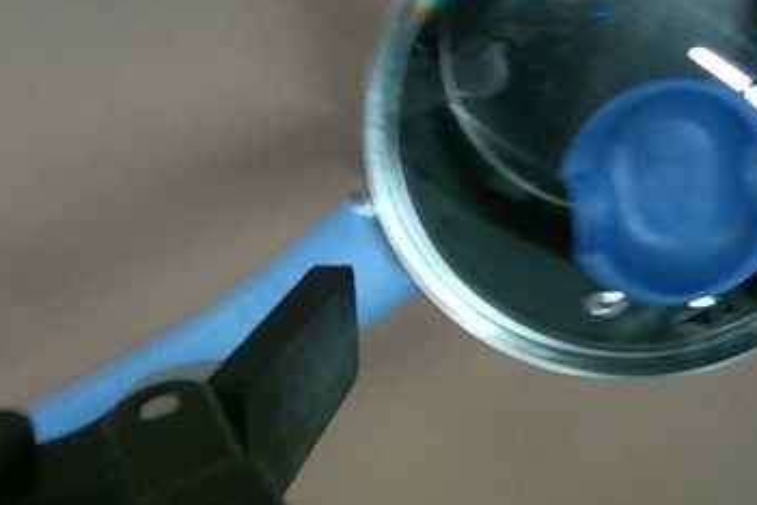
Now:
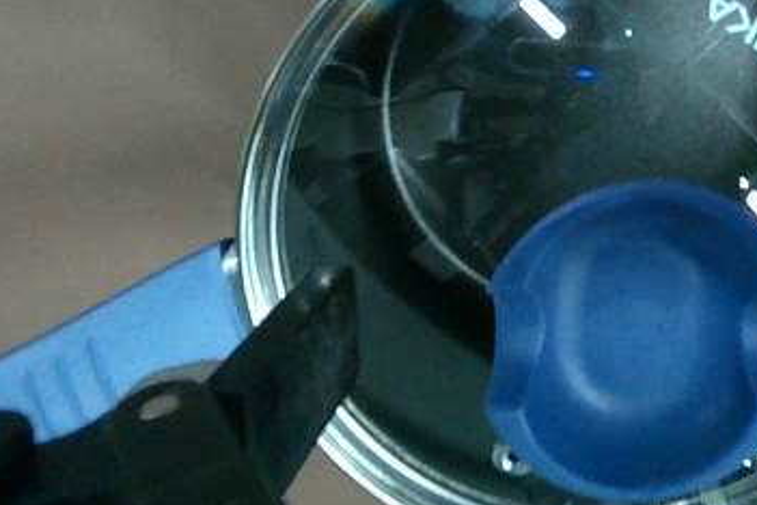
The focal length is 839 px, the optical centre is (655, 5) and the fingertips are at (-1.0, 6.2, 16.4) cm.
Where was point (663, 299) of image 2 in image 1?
[686, 161]
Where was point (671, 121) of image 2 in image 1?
[672, 37]
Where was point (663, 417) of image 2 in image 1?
[700, 242]
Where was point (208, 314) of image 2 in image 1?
[360, 249]
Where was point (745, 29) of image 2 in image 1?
out of view
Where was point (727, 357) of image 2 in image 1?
[738, 193]
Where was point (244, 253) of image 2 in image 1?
[378, 198]
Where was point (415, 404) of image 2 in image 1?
[520, 291]
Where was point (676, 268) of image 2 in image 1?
[691, 139]
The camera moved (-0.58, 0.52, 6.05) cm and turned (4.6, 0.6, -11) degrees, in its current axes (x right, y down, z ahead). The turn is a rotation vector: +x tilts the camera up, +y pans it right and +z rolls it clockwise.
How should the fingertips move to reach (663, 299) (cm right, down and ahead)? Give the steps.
In image 1: (686, 161)
Lens distortion: small
With the camera's turn undone = (686, 161) rotated by (-4.6, -0.6, 11) degrees = (640, 234)
Shift in y = 234 − 299 = -65 px
Pixels from centre = 234 − 5 = 229 px
Depth = (focal length × move down − pixels from centre × move ahead) / shift = (839 × 0.52 − 229 × 6.05) / (-65) = (436.28 − 1385.45) / (-65) = -949.17 / (-65) = 14.6 cm
Right of the camera = (x − centre x) × depth / focal length = (663 − 655) × 14.6 / 839 = 0.1 cm
Down from the camera = (y − centre y) × depth / focal length = (299 − 5) × 14.6 / 839 = 5.1 cm
From the fingertips = (right, down, depth) − fingertips = (0.1, 5.1, 14.6) − (-1.0, 6.2, 16.4) = (1.1, -1.1, -1.8) cm
If I closed now, would that point be between the fingertips? maybe
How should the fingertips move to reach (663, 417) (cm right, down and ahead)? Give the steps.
In image 1: (700, 242)
Lens distortion: small
With the camera's turn undone = (700, 242) rotated by (-4.6, -0.6, 11) degrees = (639, 320)
Shift in y = 320 − 417 = -97 px
Pixels from centre = 320 − 5 = 315 px
Depth = (focal length × move down − pixels from centre × move ahead) / shift = (839 × 0.52 − 315 × 6.05) / (-97) = (436.28 − 1905.75) / (-97) = -1469.47 / (-97) = 15.1 cm
Right of the camera = (x − centre x) × depth / focal length = (663 − 655) × 15.1 / 839 = 0.1 cm
Down from the camera = (y − centre y) × depth / focal length = (417 − 5) × 15.1 / 839 = 7.4 cm
From the fingertips = (right, down, depth) − fingertips = (0.1, 7.4, 15.1) − (-1.0, 6.2, 16.4) = (1.1, 1.2, -1.3) cm
If I closed now, would that point be between the fingertips? maybe
